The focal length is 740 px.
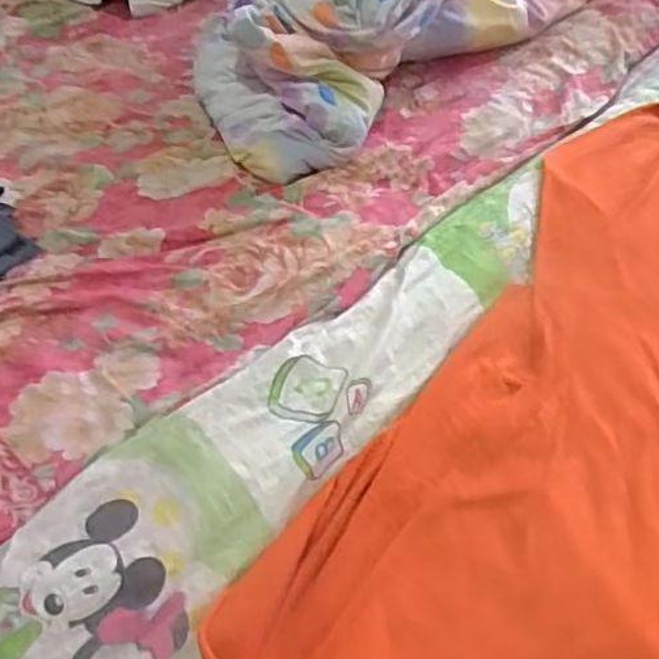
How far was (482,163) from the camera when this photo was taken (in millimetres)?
1003

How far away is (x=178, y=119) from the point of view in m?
1.048

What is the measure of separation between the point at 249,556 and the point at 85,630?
0.139 meters

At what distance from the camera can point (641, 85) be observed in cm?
115.8

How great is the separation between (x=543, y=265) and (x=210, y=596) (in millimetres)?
550

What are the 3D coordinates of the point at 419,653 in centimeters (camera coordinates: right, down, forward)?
(7.3, 25.9, 61.8)

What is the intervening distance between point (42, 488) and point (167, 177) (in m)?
0.444

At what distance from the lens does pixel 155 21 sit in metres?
1.225

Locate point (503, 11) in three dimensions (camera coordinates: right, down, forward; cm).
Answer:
(27.5, -50.3, 113.1)

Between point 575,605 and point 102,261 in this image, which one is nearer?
point 575,605

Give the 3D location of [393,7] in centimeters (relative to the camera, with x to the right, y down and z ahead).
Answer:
(8.4, -42.1, 93.5)

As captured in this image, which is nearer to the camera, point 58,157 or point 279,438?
point 279,438

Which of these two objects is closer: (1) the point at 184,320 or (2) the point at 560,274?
(1) the point at 184,320

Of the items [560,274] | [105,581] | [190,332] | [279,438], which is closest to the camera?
[105,581]

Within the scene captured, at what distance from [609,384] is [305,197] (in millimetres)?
426

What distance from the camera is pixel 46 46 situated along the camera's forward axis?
115.3cm

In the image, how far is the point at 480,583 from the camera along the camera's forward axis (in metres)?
0.669

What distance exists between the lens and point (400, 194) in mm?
962

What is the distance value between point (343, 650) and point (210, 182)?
23.51 inches

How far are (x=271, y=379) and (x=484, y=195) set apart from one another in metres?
0.406

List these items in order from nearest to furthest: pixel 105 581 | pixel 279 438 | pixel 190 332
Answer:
pixel 105 581
pixel 279 438
pixel 190 332

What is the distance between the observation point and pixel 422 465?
2.371 ft

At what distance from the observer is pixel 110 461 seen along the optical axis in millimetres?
685
